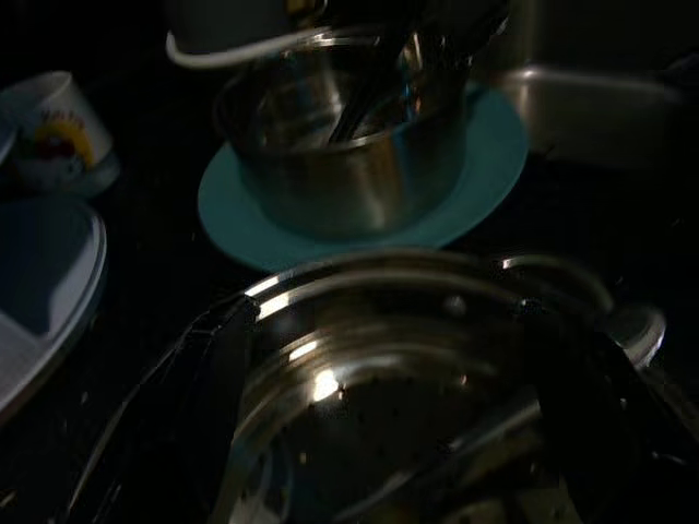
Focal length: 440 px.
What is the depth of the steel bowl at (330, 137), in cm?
25.3
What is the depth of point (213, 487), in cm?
7.0
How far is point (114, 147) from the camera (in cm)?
39.0
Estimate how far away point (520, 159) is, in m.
0.26
